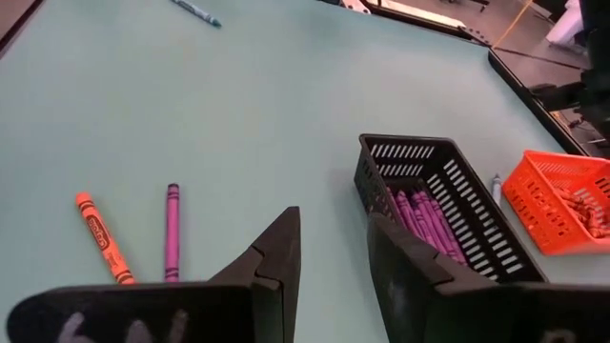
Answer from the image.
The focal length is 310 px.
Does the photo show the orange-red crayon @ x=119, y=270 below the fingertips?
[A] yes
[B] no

A

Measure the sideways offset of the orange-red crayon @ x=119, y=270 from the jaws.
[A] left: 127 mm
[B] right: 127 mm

A

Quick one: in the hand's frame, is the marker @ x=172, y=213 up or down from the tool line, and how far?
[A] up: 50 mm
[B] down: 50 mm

B

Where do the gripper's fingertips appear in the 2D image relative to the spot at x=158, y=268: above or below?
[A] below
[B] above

B

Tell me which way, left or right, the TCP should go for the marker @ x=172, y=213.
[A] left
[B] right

A

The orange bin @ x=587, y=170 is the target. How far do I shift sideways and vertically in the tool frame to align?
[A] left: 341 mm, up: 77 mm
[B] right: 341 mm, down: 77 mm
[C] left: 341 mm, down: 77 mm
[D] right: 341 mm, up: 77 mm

B

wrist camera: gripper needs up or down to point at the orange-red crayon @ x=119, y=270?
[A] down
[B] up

A

